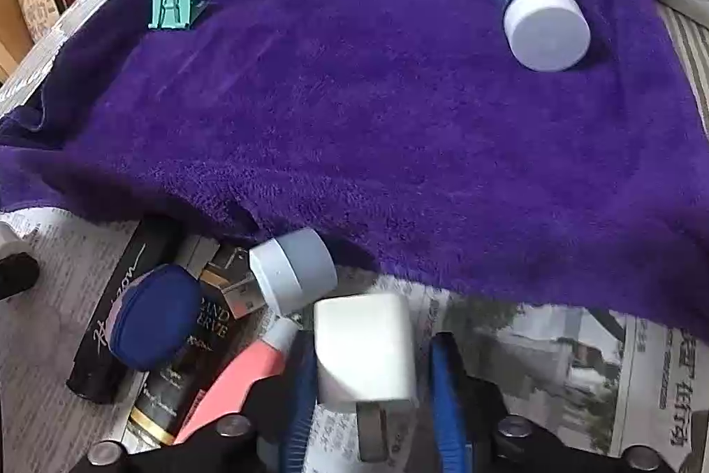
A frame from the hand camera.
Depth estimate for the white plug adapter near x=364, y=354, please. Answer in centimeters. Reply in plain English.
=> From the viewpoint of this photo, the white plug adapter near x=364, y=354 is 10.4 cm away.
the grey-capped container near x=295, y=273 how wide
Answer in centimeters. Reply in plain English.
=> Edge to edge, the grey-capped container near x=295, y=273 spans 2.4 cm.
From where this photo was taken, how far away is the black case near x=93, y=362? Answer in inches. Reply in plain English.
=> The range from the camera to the black case near x=93, y=362 is 5.1 in.
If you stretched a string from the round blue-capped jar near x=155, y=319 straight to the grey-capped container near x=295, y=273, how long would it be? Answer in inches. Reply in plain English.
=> A string stretched from the round blue-capped jar near x=155, y=319 to the grey-capped container near x=295, y=273 would measure 1.8 in.
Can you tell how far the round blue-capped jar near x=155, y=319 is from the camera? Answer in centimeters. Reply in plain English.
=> The camera is separated from the round blue-capped jar near x=155, y=319 by 11.6 cm.
